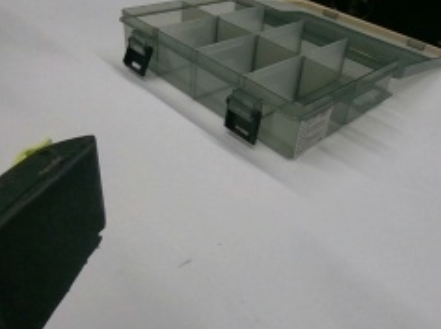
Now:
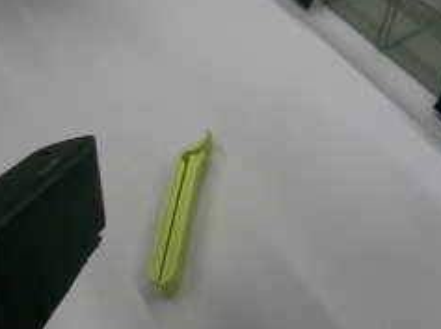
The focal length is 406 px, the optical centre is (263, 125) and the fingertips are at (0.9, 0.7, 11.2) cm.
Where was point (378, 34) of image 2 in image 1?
[189, 87]
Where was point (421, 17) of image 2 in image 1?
[209, 67]
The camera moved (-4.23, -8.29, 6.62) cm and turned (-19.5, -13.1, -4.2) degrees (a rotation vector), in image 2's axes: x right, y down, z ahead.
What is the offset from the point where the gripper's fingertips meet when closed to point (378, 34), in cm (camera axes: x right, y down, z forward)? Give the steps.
Match in image 1: (189, 87)
Lens distortion: small
With the camera's turn undone = (189, 87) rotated by (19.5, 13.1, 4.2) degrees = (290, -64)
Parallax in y = -64 − 34 = -98 px
Pixels from centre = -64 − 125 = -189 px
Depth = (focal length × move down − pixels from centre × move ahead) ÷ parallax = (406 × (-8.29) − (-189) × 6.62) ÷ (-98) = (-3365.74 − (-1251.18)) ÷ (-98) = -2114.56 ÷ (-98) = 21.6 cm
Right of the camera = (x − centre x) × depth ÷ focal length = (378 − 263) × 21.6 ÷ 406 = 6.1 cm
Down from the camera = (y − centre y) × depth ÷ focal length = (34 − 125) × 21.6 ÷ 406 = -4.8 cm
From the fingertips = (right, down, depth) − fingertips = (6.1, -4.8, 21.6) − (0.9, 0.7, 11.2) = (5.2, -5.5, 10.4) cm
Is that point where the fingertips would close? no
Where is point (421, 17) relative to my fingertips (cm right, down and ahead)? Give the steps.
Match in image 1: (209, 67)
Lens distortion: small
With the camera's turn undone = (209, 67) rotated by (19.5, 13.1, 4.2) degrees = (313, -88)
Parallax in x = 313 − 421 = -108 px
Pixels from centre = 313 − 263 = 50 px
Depth = (focal length × move right − pixels from centre × move ahead) ÷ parallax = (406 × (-4.23) − 50 × 6.62) ÷ (-108) = (-1717.38 − 331) ÷ (-108) = -2048.38 ÷ (-108) = 19.0 cm
Right of the camera = (x − centre x) × depth ÷ focal length = (421 − 263) × 19.0 ÷ 406 = 7.4 cm
Down from the camera = (y − centre y) × depth ÷ focal length = (17 − 125) × 19.0 ÷ 406 = -5.1 cm
From the fingertips = (right, down, depth) − fingertips = (7.4, -5.1, 19.0) − (0.9, 0.7, 11.2) = (6.5, -5.8, 7.8) cm
Is that point where the fingertips would close? no
